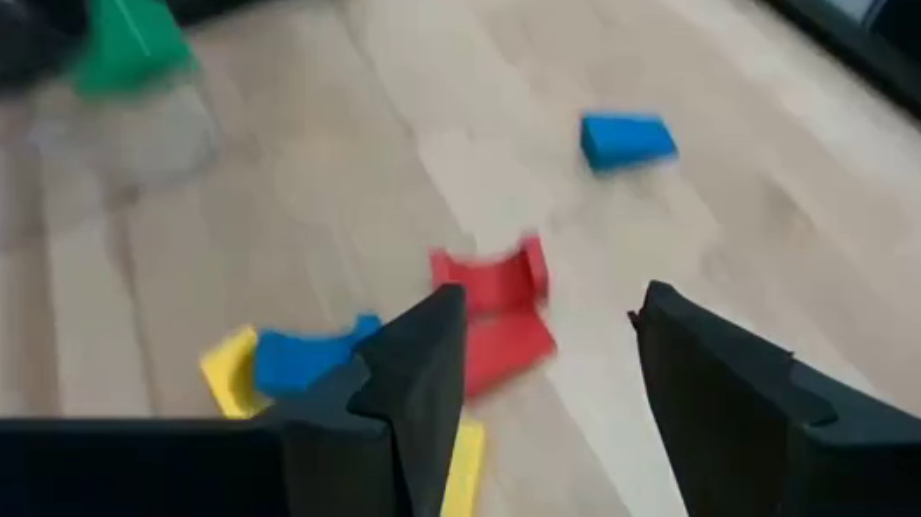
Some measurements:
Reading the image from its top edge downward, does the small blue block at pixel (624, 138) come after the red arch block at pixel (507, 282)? no
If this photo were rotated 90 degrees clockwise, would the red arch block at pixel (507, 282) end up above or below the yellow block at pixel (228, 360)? below
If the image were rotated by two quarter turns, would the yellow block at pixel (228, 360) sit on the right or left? right
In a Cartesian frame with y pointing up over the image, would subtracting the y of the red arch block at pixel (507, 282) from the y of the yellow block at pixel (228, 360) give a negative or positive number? negative
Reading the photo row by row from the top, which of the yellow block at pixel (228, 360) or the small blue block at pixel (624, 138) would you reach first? the small blue block
